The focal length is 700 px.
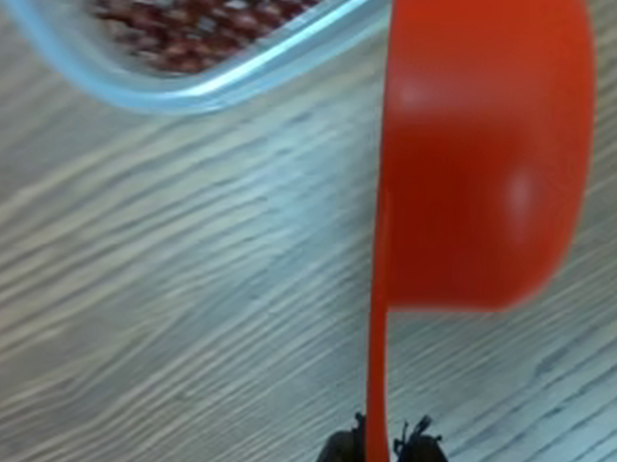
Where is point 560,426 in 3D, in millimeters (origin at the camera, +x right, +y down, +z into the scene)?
(106, 82, 282)

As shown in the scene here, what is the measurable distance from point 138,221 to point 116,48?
0.083 meters

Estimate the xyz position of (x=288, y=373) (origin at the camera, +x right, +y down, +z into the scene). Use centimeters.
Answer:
(-0.7, 5.8, 28.9)

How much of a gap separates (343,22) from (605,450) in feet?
0.686

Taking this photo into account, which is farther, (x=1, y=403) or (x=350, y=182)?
(x=1, y=403)

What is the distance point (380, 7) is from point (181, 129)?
0.107m

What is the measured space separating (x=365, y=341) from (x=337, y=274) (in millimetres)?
30

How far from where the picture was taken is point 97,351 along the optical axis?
0.964ft

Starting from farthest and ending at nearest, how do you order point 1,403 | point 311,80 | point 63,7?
point 1,403, point 311,80, point 63,7

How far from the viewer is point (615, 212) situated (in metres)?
0.265

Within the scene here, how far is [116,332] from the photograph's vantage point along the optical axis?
292mm

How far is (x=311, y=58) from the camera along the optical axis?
0.203 meters

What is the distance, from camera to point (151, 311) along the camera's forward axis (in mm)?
289

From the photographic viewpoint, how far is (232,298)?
0.935 ft

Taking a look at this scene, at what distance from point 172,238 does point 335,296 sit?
0.068m

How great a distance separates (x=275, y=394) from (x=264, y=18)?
150mm

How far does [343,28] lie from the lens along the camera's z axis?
20.0 cm

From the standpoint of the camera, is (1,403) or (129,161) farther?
(1,403)

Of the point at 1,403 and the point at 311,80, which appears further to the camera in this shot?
the point at 1,403

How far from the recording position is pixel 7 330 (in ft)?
0.969

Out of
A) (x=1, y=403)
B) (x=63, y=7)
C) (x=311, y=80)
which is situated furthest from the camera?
(x=1, y=403)

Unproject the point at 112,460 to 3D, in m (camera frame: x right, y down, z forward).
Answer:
(-0.080, 0.095, 0.302)

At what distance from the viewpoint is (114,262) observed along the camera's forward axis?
11.28 inches
